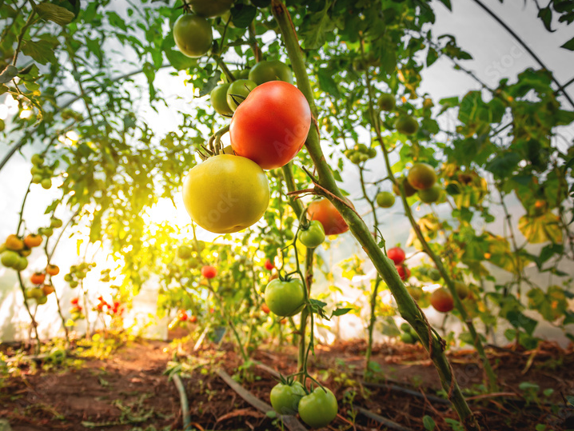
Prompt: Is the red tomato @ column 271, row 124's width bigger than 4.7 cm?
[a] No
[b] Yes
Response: b

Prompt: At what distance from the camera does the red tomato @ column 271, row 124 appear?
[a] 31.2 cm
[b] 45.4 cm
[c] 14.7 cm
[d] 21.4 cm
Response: a

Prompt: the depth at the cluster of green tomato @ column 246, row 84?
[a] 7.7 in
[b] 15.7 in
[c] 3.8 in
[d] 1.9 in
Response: b

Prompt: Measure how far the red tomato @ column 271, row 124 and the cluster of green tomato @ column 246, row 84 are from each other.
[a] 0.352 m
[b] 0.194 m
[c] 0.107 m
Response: c

